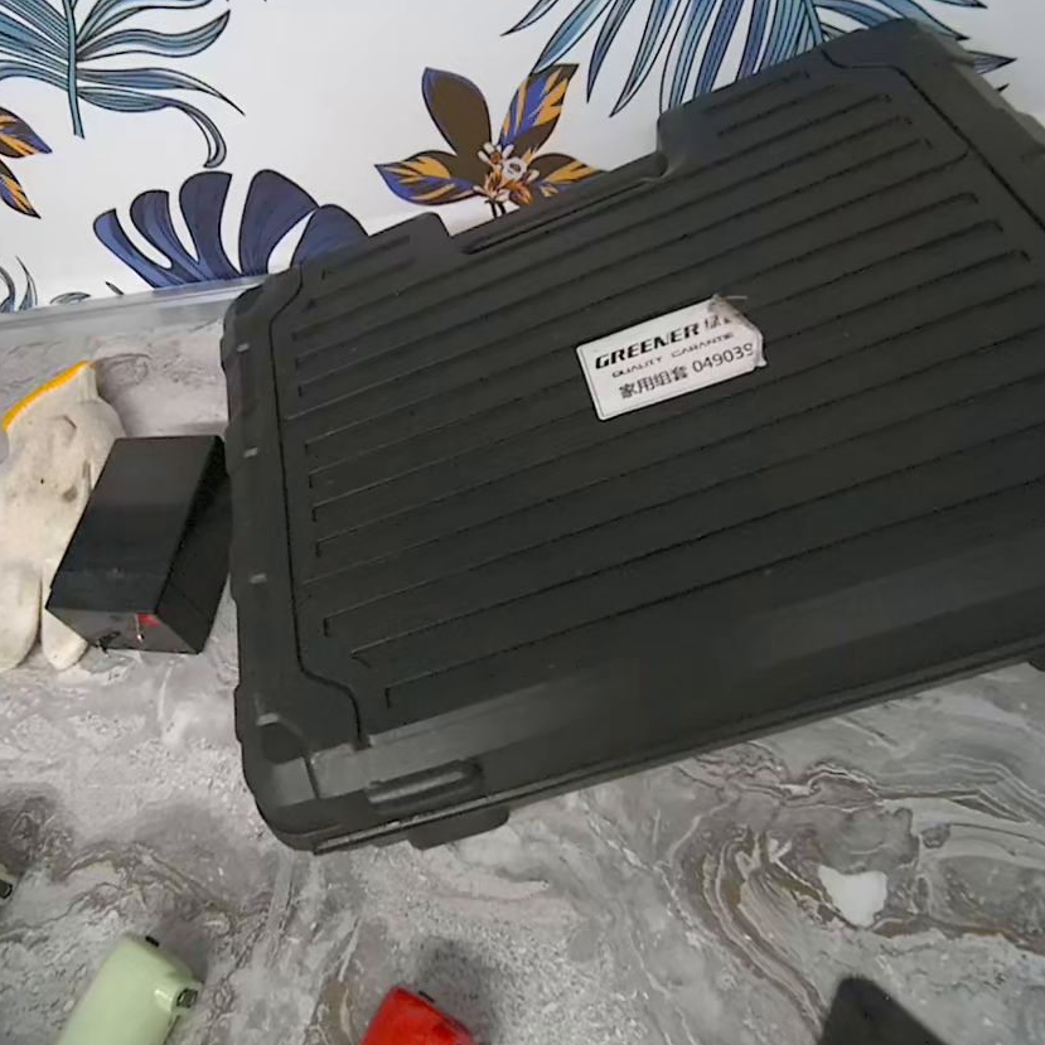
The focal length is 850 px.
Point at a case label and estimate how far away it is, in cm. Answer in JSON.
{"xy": [663, 359], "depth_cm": 33.5}
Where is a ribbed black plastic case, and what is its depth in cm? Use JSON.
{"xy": [1016, 454], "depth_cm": 27.1}
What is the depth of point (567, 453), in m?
0.328
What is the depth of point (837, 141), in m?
0.362
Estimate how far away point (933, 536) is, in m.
0.267
